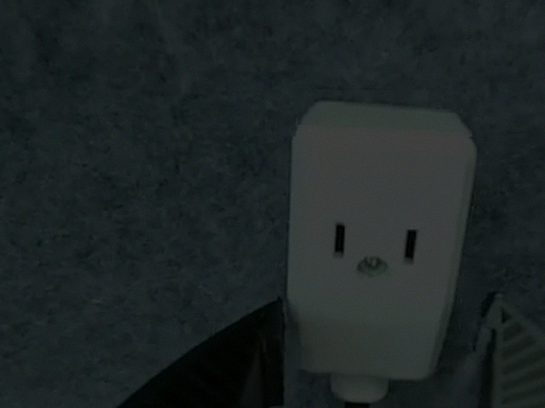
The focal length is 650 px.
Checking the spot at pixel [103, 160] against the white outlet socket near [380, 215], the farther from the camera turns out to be the spot at pixel [103, 160].
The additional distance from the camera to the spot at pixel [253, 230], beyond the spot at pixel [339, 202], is 0.03 m.
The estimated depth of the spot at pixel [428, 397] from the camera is 0.15 m.
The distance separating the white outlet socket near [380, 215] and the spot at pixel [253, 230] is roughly 0.04 m.
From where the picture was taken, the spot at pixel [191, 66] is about 0.12 m away.
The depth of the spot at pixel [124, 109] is 0.13 m.
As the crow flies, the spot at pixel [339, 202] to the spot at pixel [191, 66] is 0.04 m.
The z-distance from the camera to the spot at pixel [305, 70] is 0.12 m.
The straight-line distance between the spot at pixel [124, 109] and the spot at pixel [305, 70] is 0.03 m.
